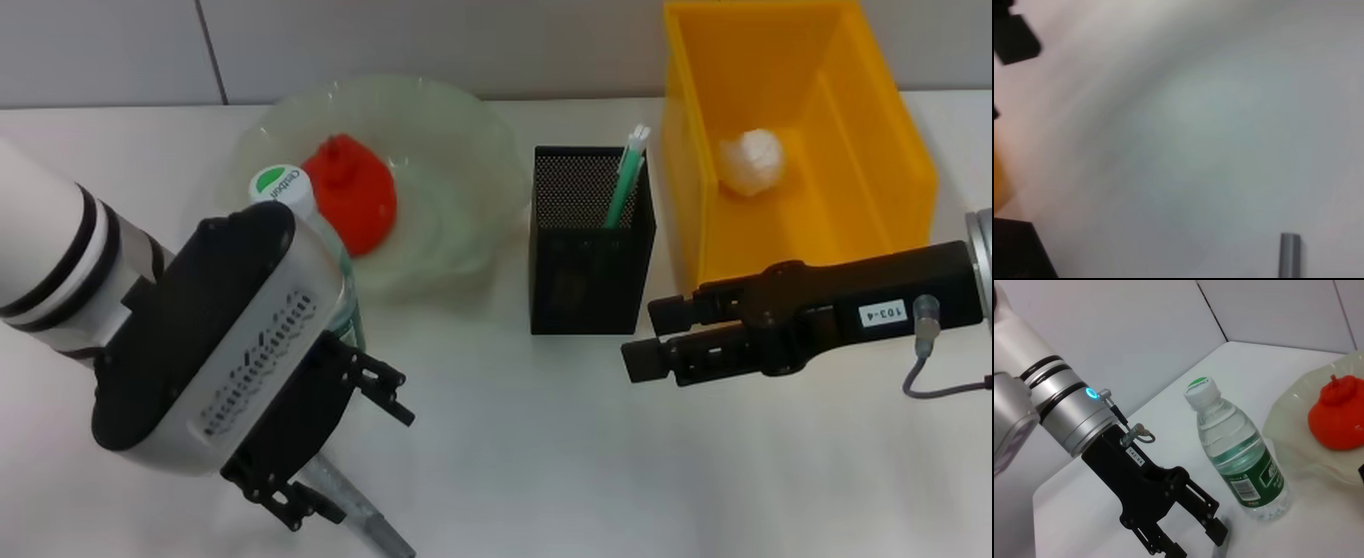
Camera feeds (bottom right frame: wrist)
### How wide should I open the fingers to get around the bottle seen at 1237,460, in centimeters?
5.8 cm, roughly.

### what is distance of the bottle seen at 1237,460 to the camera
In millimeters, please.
Approximately 353 mm.

